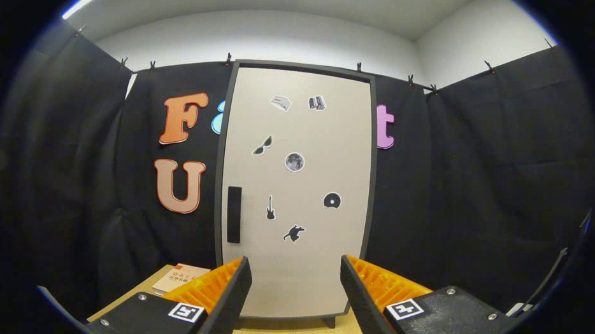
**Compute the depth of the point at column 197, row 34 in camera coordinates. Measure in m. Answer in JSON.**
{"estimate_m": 0.974}

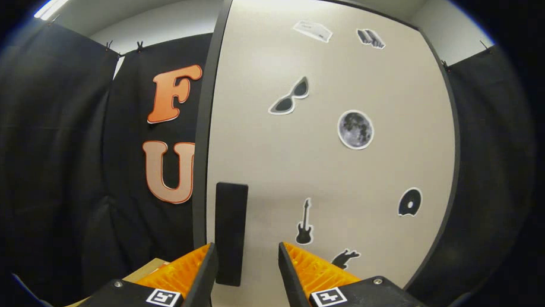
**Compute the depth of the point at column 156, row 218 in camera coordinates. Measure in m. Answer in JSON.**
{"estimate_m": 0.722}

